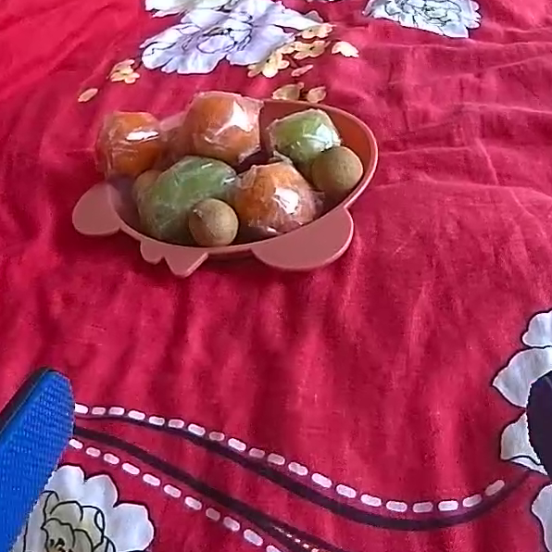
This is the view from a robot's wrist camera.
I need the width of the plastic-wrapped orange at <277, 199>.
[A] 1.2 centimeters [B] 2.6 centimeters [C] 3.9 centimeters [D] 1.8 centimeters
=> C
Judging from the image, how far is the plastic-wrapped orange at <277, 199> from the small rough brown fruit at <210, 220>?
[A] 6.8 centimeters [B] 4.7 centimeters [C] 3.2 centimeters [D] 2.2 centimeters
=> C
